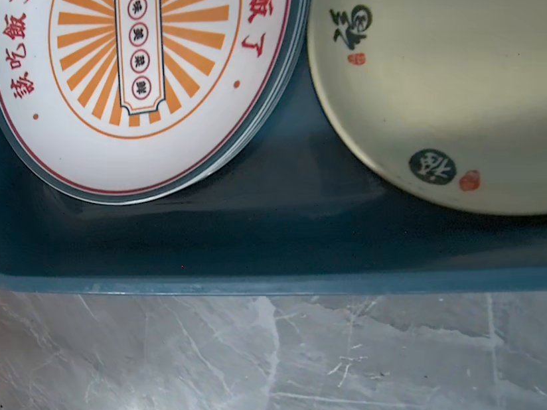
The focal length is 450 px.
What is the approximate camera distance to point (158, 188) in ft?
0.702

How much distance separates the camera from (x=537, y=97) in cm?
21.8

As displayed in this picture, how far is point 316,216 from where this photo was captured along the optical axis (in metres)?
0.237

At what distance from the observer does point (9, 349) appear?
0.908 ft

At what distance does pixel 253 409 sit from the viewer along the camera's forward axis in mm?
256

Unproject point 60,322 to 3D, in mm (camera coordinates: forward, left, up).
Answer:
(270, 140, -74)

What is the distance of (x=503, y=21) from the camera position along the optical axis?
0.719ft

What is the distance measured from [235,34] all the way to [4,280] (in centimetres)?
15.7

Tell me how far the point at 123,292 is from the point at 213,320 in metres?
0.083

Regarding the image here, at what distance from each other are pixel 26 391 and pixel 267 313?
0.592ft

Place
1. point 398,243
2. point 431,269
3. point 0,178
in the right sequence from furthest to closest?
1. point 0,178
2. point 398,243
3. point 431,269

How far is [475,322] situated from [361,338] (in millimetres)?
48

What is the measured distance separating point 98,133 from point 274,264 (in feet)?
0.388

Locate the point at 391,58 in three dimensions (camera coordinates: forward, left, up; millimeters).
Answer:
(223, -47, 59)

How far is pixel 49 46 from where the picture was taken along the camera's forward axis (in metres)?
0.235

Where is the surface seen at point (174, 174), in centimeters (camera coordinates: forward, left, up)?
(21.4, 4.8, 1.4)

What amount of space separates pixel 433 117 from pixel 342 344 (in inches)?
4.33

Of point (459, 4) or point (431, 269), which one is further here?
point (459, 4)

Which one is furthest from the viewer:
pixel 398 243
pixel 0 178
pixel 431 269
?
pixel 0 178

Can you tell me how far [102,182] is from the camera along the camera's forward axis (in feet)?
0.729

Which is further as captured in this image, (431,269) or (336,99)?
(336,99)

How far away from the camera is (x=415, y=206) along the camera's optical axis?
0.747 ft
